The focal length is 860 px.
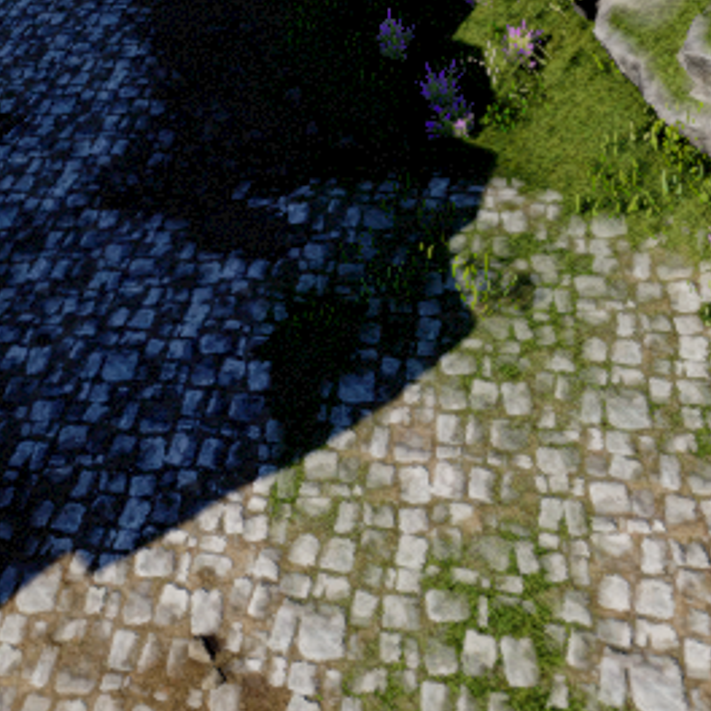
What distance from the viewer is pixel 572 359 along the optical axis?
9.88 m

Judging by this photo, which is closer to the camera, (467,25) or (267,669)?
(267,669)

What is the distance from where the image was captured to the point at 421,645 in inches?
312

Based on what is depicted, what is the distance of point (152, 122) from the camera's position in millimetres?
13417

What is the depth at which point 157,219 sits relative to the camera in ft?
38.8

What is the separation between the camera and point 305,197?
1175cm

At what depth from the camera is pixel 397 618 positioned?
806cm

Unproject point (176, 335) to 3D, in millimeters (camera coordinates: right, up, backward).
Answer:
(-2210, 260, -10172)

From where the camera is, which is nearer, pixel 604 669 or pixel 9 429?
pixel 604 669

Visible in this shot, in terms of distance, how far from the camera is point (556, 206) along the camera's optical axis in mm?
11436

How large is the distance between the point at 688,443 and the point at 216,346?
16.5 feet

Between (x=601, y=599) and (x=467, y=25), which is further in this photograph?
(x=467, y=25)

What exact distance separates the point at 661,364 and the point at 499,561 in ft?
9.77

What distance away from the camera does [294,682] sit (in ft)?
25.2

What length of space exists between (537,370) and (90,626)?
5345 mm

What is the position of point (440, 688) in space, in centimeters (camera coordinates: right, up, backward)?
(64, -279, -770)

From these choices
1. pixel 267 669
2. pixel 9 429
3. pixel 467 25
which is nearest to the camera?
pixel 267 669

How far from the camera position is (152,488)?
8846 mm

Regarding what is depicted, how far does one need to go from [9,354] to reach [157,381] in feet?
6.71

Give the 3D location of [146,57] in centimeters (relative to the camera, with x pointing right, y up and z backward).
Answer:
(-374, 529, -1458)

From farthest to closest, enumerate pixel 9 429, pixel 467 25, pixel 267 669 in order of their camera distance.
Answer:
pixel 467 25 → pixel 9 429 → pixel 267 669

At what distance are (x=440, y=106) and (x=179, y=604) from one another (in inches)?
342

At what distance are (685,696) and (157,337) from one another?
633cm
